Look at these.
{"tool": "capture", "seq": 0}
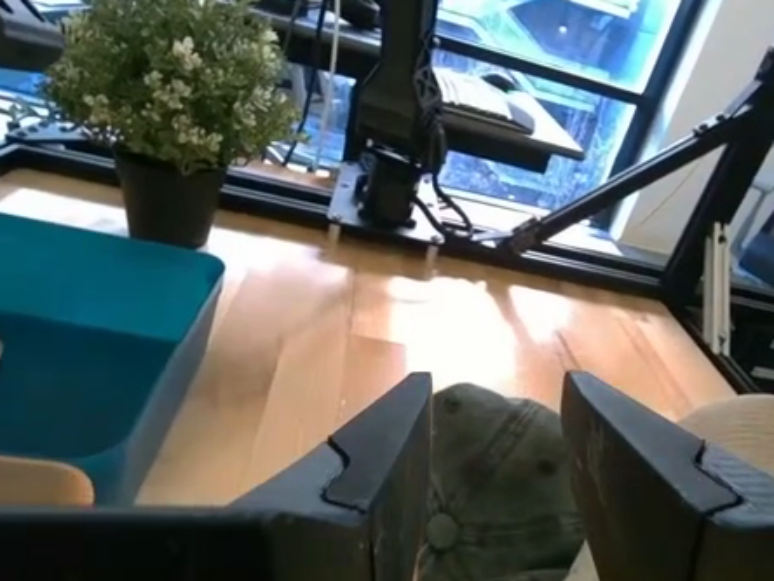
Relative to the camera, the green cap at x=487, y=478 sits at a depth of 30.7 centimetres.
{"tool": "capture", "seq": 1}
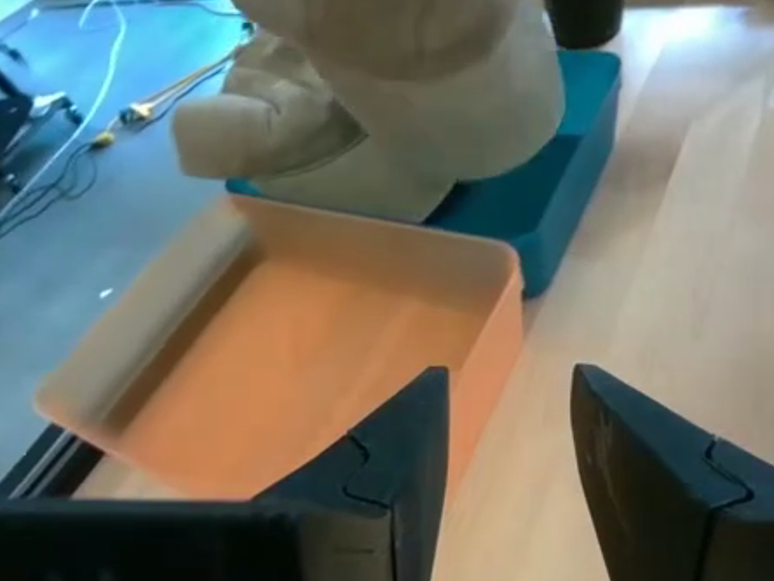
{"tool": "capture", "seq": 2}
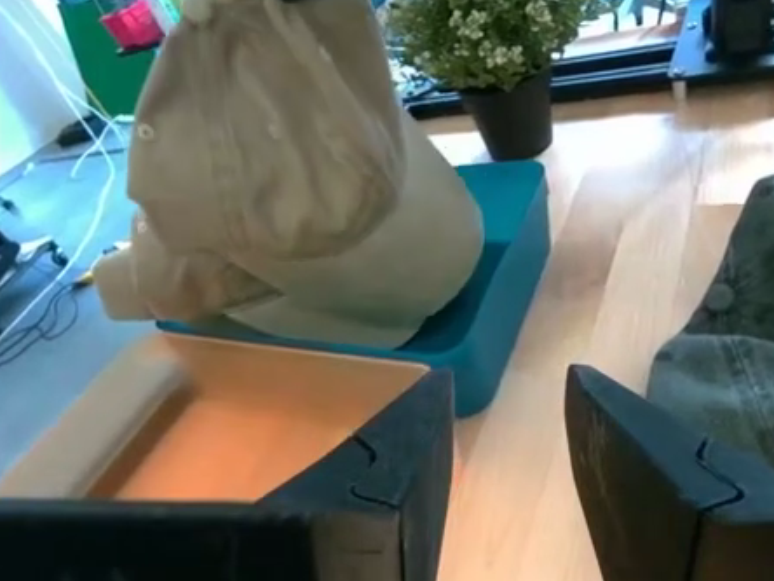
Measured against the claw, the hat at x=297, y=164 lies left.
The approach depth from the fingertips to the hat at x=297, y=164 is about 18.9 centimetres.
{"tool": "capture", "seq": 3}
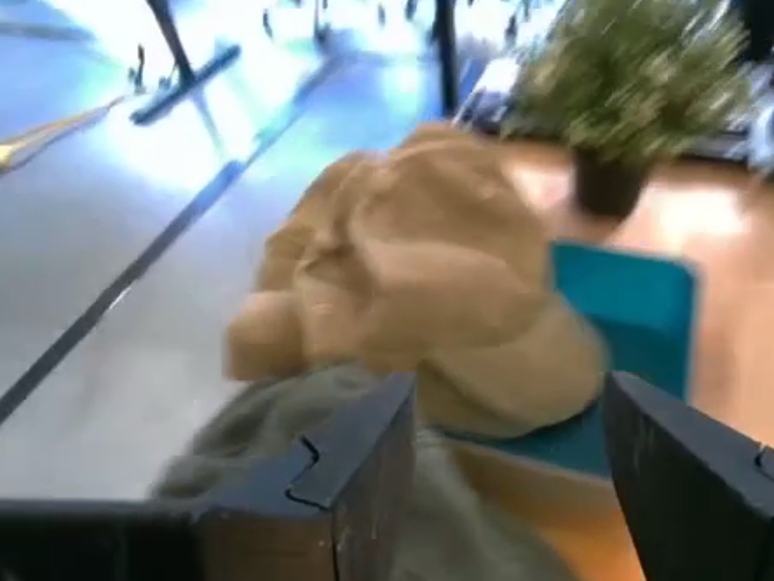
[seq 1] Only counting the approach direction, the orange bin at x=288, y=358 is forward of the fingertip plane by 25.2 centimetres.
